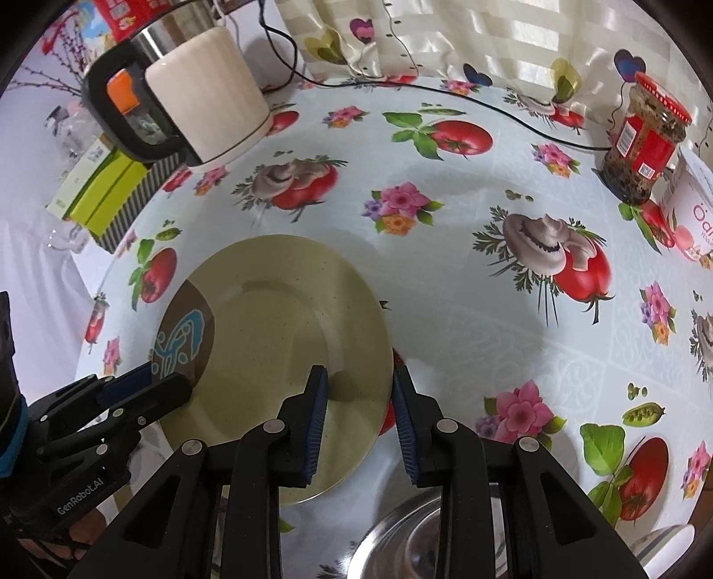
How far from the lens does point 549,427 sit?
0.122 metres

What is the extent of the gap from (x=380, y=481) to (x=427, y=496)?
0.029 metres

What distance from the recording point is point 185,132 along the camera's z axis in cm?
23.4

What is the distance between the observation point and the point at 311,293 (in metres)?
0.139

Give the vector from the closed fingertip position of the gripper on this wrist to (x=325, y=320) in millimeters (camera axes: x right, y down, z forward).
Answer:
(-16, -28, 4)

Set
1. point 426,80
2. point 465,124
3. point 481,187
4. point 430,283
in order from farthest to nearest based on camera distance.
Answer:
point 426,80
point 465,124
point 481,187
point 430,283

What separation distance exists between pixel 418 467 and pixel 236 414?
106 mm

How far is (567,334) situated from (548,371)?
29mm

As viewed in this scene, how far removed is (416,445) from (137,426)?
0.134 metres

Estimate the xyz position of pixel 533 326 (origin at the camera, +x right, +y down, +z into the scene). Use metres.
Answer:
(0.113, 0.015, 0.148)

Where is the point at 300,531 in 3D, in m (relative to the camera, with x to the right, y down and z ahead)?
(-0.036, 0.148, 0.129)

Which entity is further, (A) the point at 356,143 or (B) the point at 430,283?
(A) the point at 356,143

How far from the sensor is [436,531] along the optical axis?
0.113 metres

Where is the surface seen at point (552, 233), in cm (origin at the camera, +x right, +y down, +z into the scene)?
(15.2, -5.4, 16.7)

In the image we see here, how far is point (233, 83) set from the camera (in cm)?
22.1

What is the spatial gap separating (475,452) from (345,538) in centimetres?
12.7

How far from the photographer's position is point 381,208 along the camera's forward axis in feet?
0.674

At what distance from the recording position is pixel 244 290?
15.1 centimetres

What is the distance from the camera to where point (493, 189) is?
7.58 inches

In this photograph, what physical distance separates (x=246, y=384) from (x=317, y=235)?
125mm

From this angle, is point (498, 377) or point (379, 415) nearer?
point (379, 415)

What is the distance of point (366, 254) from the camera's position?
0.631 feet

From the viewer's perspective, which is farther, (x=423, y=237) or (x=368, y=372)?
(x=423, y=237)

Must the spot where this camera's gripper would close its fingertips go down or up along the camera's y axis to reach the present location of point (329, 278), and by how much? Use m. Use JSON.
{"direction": "up", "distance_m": 0.049}

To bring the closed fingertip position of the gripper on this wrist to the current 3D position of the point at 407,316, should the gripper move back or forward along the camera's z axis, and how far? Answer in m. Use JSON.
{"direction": "forward", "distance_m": 0.040}

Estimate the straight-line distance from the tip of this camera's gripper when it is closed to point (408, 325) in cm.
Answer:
5.4

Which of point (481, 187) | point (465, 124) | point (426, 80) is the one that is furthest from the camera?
point (426, 80)
